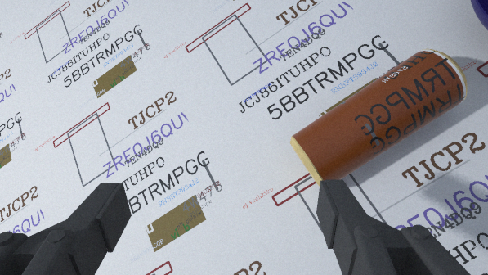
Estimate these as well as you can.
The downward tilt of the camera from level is 65°.
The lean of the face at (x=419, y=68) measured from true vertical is 73°.
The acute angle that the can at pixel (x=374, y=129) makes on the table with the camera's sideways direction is 30°.
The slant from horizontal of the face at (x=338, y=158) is 35°.
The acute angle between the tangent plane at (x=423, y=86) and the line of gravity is 78°.
